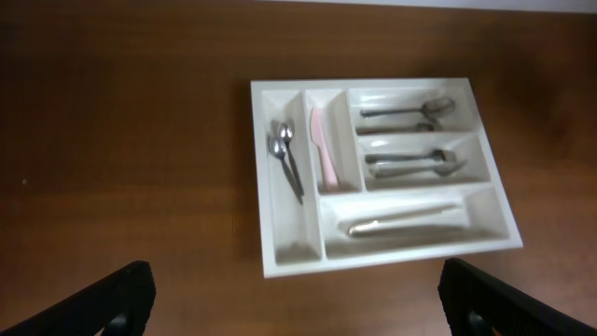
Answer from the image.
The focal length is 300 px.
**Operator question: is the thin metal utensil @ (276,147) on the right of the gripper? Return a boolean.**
false

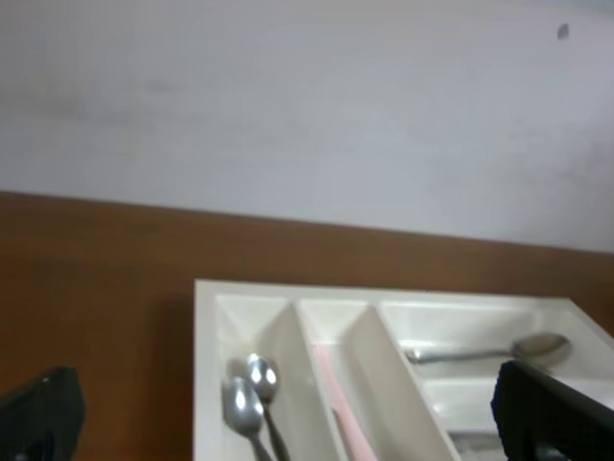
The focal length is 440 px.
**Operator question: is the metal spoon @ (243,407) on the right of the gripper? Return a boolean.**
false

